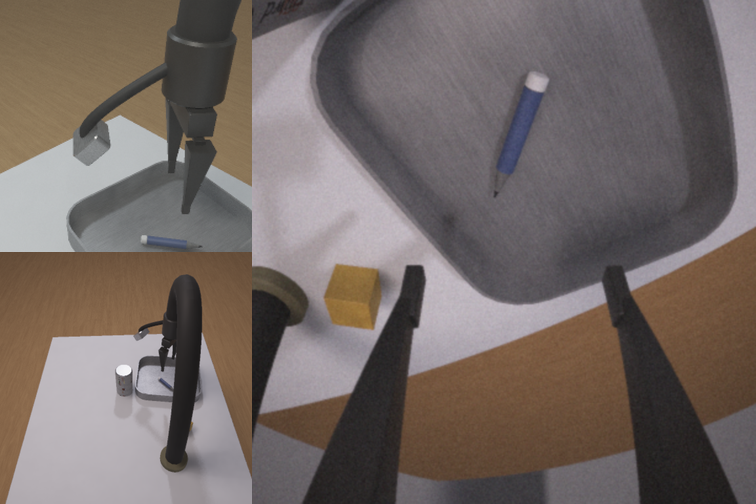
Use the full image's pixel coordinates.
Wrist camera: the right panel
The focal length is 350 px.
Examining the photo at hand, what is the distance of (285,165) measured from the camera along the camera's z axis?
236 millimetres

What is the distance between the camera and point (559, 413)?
243.3cm

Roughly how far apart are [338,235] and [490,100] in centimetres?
18.1

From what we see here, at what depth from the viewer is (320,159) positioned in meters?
0.236

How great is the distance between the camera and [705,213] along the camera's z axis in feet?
0.855

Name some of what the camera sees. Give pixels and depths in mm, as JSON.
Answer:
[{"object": "tray", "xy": [596, 128], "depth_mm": 227}, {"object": "cube", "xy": [353, 296], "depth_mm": 294}, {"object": "marker", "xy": [520, 127], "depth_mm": 212}]

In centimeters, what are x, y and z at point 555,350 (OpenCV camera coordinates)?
(26.1, 49.3, 171.2)

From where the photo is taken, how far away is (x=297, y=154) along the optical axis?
230 mm

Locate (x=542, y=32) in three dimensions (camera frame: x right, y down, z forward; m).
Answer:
(0.024, -0.129, 0.180)

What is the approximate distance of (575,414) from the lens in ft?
8.145

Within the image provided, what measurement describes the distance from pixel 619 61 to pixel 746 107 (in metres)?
0.119

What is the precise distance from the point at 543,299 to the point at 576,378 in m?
1.871

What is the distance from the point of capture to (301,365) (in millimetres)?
483

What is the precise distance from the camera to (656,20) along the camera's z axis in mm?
171

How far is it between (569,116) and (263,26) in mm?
186
